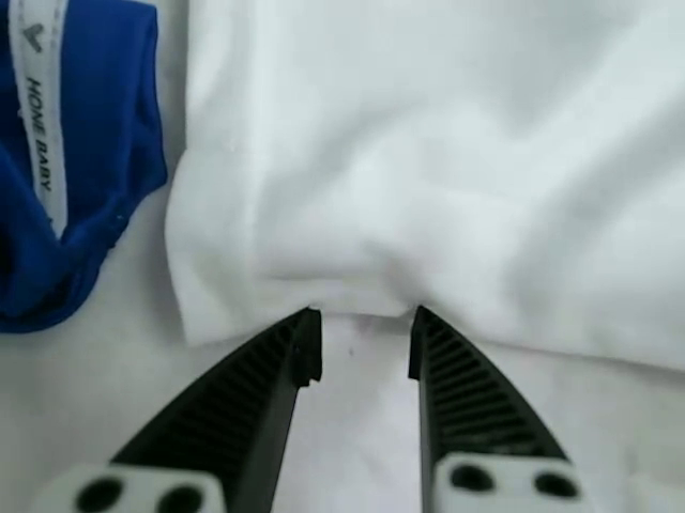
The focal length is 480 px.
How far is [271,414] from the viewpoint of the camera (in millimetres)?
107

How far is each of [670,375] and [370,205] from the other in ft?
0.311

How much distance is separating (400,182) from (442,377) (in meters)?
0.056

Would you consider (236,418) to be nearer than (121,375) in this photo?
Yes

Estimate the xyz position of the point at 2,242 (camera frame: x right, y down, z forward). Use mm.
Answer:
(-79, -4, 113)

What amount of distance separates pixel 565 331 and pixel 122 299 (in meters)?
0.129

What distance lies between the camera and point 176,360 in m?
0.145

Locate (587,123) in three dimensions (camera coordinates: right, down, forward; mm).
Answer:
(64, -35, 126)

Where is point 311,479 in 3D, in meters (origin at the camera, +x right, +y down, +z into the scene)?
(-0.009, 0.067, 0.148)

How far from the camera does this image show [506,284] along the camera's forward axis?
5.53 inches

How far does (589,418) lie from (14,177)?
161 millimetres

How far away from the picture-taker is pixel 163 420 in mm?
101

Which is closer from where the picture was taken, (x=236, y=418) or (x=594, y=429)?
(x=236, y=418)

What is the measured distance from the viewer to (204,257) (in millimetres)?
138

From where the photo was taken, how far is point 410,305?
146 mm

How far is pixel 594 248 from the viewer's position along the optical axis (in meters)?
0.136

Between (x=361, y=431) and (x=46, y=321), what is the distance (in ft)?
0.294

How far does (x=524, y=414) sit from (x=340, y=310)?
62mm

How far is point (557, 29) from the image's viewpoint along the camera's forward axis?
0.397 feet

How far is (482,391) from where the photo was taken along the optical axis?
10.8cm
